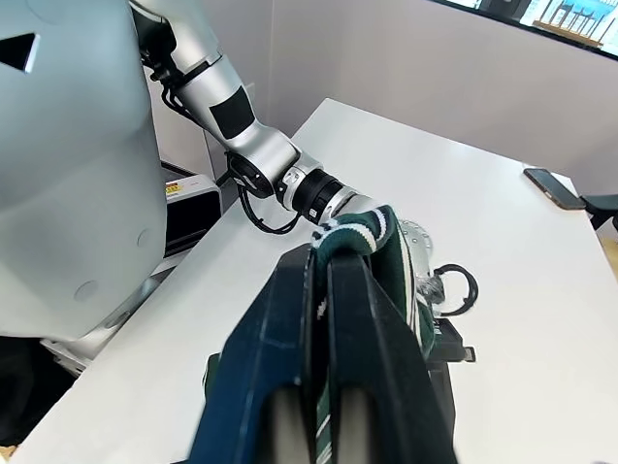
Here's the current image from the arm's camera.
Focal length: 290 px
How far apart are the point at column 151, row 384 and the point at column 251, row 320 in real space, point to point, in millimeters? 325 mm
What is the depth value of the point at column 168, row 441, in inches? 10.9 in
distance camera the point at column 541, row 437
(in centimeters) 32.4 cm
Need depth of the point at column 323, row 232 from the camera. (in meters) 0.087 m
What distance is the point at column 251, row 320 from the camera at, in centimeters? 6.5 cm
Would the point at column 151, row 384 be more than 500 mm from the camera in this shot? no
